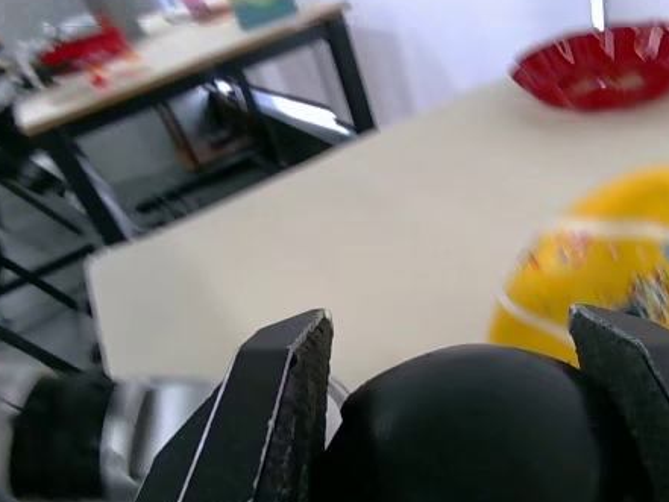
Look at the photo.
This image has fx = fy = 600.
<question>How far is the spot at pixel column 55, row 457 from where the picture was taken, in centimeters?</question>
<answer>28.6</answer>
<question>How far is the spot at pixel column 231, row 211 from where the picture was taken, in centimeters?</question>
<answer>79.9</answer>
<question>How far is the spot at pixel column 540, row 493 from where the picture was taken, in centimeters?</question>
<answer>6.3</answer>
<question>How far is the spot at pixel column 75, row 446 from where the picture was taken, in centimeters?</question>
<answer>28.6</answer>
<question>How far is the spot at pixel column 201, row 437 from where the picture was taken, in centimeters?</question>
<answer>6.5</answer>
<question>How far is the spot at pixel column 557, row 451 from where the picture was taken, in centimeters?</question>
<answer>6.7</answer>
